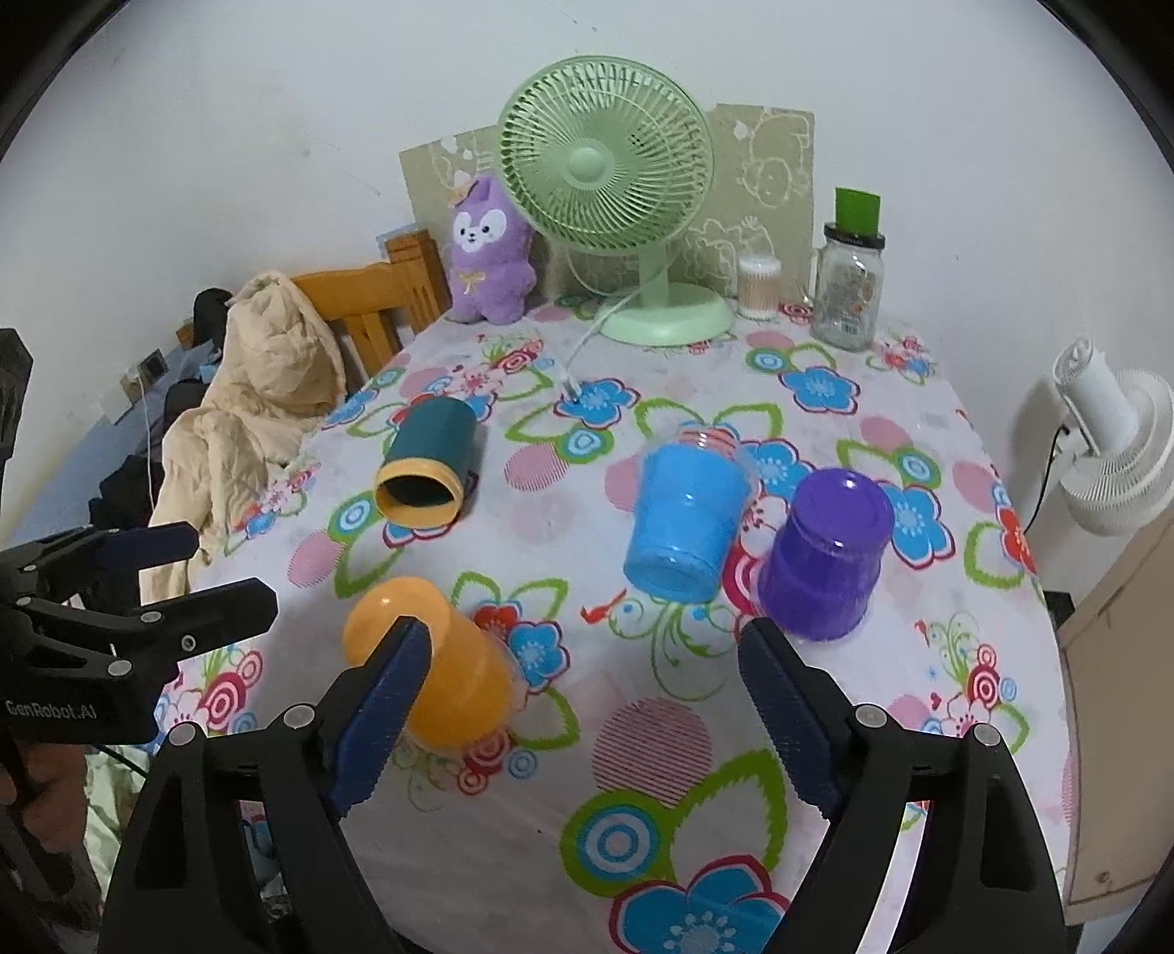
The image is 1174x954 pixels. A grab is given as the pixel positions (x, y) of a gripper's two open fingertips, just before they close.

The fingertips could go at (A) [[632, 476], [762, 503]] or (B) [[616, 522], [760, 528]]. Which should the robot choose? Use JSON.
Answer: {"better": "A", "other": "blocked"}

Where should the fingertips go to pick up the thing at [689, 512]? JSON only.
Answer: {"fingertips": [[633, 470], [759, 520]]}

